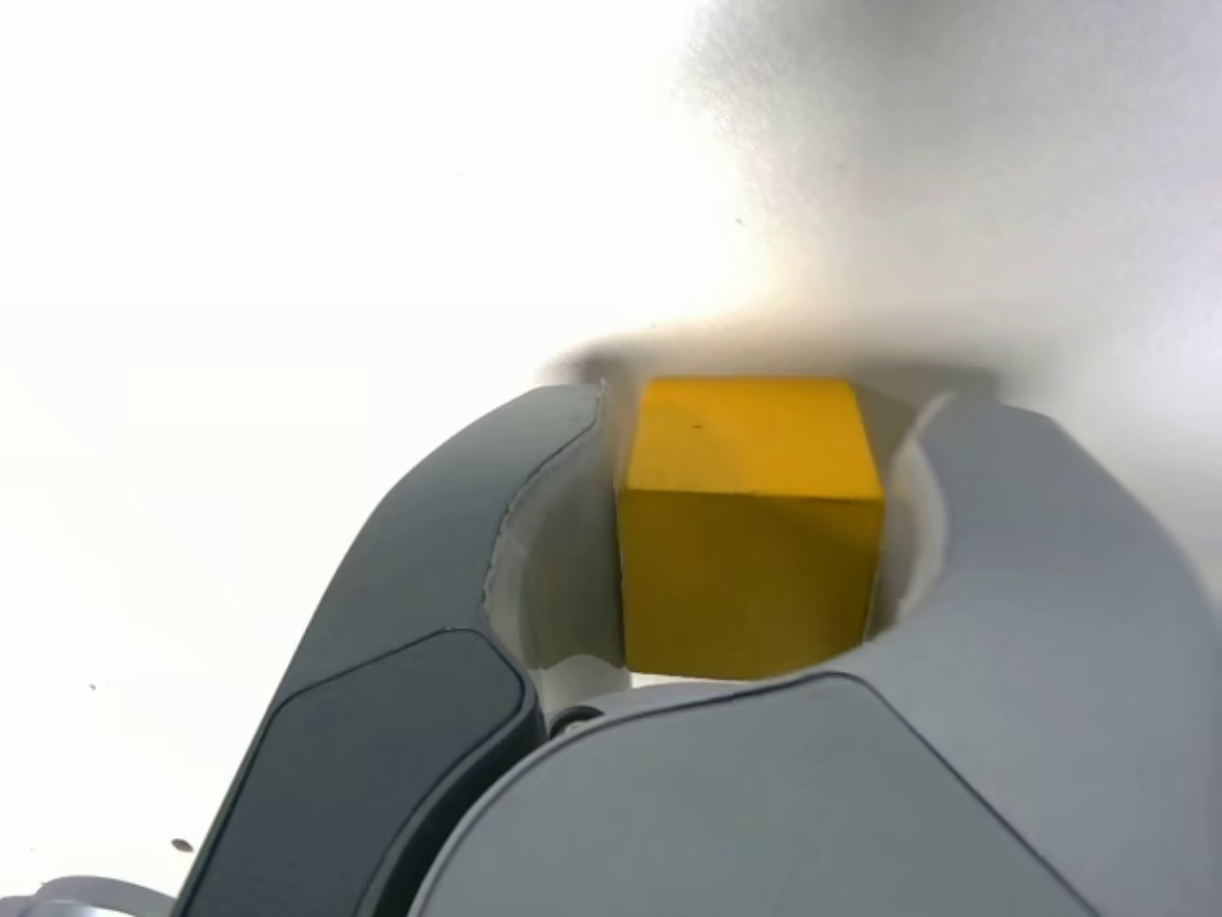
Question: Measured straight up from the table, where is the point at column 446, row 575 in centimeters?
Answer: 6.9

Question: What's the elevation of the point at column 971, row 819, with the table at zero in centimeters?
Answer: 9.4

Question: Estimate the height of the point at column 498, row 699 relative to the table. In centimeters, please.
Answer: 8.4

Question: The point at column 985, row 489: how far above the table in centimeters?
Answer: 5.5

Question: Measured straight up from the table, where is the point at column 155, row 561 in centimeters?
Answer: 0.0

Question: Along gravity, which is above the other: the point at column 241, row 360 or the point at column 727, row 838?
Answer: point at column 727, row 838

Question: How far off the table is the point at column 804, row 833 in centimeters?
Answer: 9.7

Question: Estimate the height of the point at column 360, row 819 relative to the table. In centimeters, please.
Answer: 9.7

